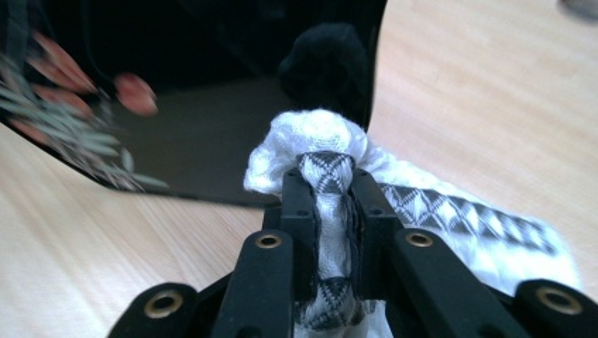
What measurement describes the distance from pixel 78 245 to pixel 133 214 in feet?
0.108

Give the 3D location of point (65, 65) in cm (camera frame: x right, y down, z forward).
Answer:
(-8.9, -4.0, 11.7)

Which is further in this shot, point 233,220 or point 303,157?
point 233,220

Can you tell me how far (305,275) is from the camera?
0.074 metres

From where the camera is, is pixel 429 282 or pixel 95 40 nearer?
pixel 429 282

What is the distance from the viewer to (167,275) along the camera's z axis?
16.7 centimetres

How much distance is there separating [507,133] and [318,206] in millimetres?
189

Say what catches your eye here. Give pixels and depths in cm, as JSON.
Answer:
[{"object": "cloth", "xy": [318, 137], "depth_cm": 9.4}]

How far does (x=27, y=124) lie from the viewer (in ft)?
0.473

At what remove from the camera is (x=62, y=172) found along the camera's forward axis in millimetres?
199

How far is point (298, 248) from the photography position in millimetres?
74

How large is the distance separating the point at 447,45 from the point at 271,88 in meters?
0.225

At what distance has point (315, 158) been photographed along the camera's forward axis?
9.2cm

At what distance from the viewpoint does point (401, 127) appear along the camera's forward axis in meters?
0.214

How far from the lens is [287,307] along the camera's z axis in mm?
50

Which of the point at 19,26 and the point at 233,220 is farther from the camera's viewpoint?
the point at 233,220

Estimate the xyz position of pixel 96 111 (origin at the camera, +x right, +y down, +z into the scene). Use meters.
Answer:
(-0.089, -0.025, 0.135)
